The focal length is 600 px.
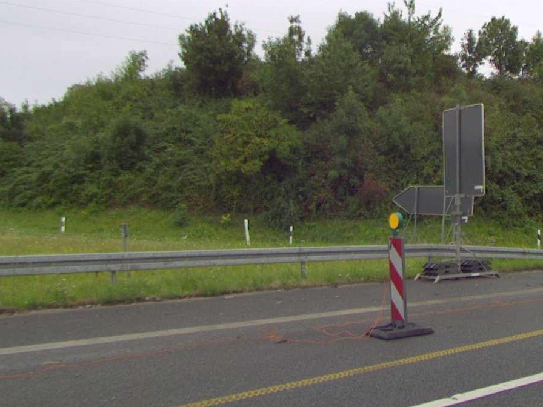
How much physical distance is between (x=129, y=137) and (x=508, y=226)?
74.6 ft

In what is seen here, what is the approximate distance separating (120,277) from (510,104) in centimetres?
3787

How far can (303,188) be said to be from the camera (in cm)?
3400

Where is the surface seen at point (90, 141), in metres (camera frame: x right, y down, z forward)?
(-11.43, -3.81, 40.28)

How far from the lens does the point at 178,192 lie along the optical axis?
35957mm

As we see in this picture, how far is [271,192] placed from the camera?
34.2 m

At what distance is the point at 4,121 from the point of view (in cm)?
4607

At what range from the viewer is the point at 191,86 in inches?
1871

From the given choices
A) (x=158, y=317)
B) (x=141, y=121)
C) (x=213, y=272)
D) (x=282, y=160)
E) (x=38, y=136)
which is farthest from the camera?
(x=38, y=136)

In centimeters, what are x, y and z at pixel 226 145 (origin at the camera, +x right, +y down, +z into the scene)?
(-238, -310, 3371)

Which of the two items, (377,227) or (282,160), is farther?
(282,160)

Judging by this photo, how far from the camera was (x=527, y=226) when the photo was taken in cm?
3177

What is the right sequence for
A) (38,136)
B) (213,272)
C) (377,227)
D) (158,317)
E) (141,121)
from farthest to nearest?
1. (38,136)
2. (141,121)
3. (377,227)
4. (213,272)
5. (158,317)

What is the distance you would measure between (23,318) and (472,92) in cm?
3887

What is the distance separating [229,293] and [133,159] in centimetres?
2780

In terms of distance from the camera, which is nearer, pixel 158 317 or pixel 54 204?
pixel 158 317

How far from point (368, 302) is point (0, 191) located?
36.0 metres

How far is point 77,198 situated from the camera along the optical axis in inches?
1490

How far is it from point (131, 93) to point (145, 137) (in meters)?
10.5

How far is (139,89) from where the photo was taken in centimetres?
4699

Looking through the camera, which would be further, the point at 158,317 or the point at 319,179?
the point at 319,179

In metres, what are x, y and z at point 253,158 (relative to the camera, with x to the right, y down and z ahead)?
(-0.93, -2.33, 33.21)

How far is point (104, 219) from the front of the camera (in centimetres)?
3523
